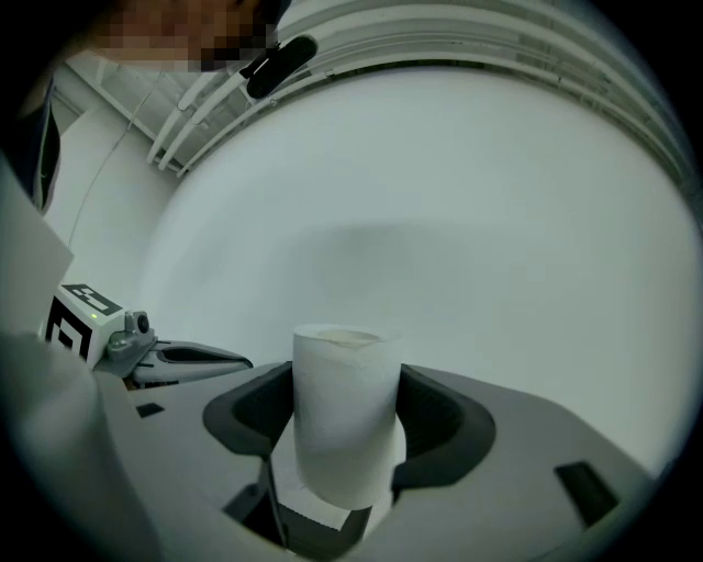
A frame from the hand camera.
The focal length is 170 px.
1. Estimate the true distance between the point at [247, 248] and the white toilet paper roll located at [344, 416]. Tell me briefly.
Around 302 mm, point to point.
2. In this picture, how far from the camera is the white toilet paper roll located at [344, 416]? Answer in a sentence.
I'd estimate 63 mm.
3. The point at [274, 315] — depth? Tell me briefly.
208 mm from the camera.
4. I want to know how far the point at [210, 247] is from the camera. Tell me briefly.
About 327 mm.
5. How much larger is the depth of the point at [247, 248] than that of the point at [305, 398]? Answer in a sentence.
The point at [247, 248] sits 201 mm further back.
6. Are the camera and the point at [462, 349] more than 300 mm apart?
No
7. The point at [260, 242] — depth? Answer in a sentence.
The depth is 263 mm.
